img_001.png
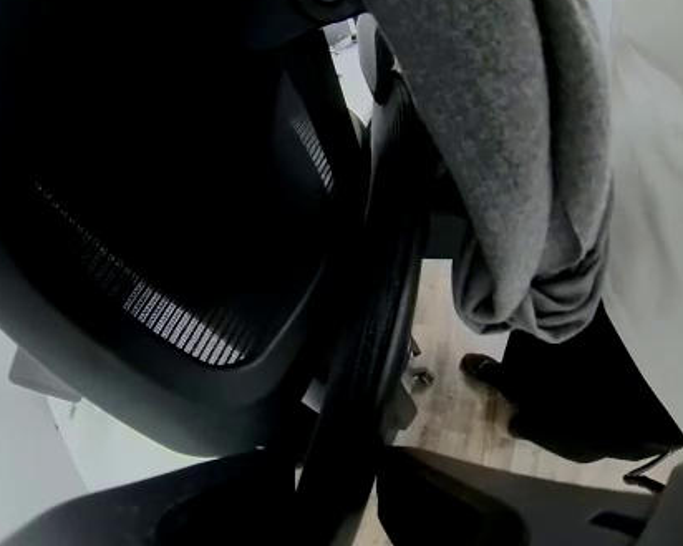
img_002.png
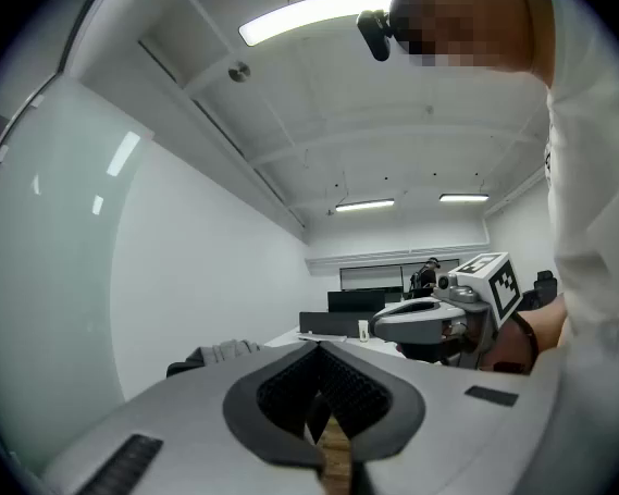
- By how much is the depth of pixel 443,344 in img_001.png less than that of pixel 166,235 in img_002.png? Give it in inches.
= 12.6
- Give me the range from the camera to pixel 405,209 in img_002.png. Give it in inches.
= 182.5
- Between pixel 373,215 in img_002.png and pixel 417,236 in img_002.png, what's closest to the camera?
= pixel 417,236 in img_002.png
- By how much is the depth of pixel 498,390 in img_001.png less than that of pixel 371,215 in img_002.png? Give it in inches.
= 162.8
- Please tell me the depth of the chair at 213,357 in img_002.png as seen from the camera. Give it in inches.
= 10.0
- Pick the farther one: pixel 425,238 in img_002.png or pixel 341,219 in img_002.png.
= pixel 341,219 in img_002.png
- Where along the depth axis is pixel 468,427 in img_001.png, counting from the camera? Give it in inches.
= 34.2
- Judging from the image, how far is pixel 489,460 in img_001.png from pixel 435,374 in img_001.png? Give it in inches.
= 17.7
